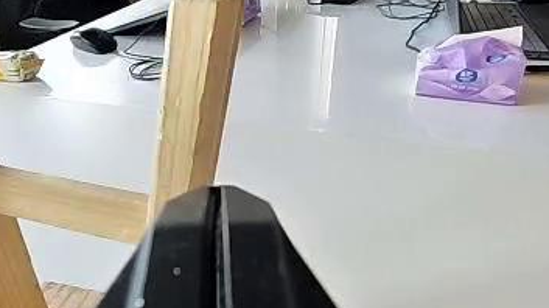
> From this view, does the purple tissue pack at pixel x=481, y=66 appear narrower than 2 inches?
Nope
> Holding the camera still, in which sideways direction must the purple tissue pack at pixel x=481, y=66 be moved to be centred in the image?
Left
